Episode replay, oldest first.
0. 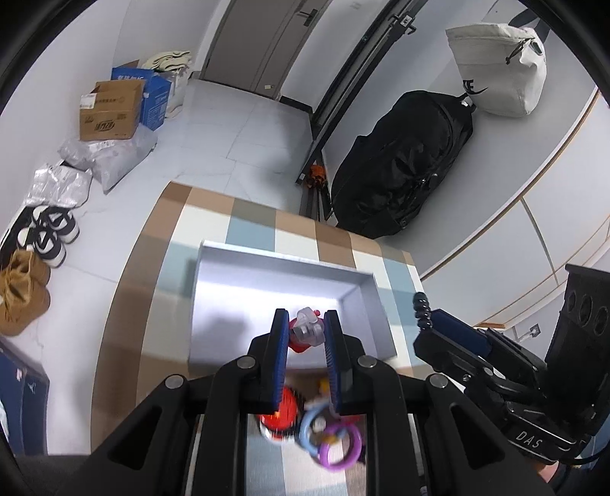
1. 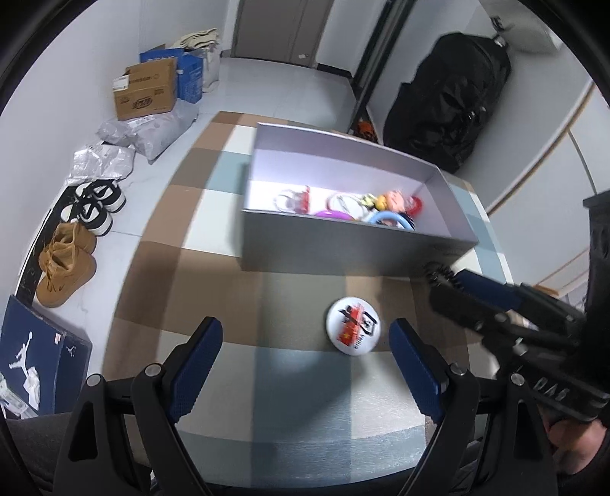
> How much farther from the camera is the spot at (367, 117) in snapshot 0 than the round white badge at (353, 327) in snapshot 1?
30.6 inches.
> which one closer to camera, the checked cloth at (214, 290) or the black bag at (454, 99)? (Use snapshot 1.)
The checked cloth.
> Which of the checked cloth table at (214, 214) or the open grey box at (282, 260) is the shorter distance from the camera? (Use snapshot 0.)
The open grey box.
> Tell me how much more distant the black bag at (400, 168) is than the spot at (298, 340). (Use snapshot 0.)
13.2 inches.
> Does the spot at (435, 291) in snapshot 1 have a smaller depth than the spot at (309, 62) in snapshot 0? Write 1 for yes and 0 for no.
1
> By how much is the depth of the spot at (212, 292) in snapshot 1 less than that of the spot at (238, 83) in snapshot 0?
64.3 inches.
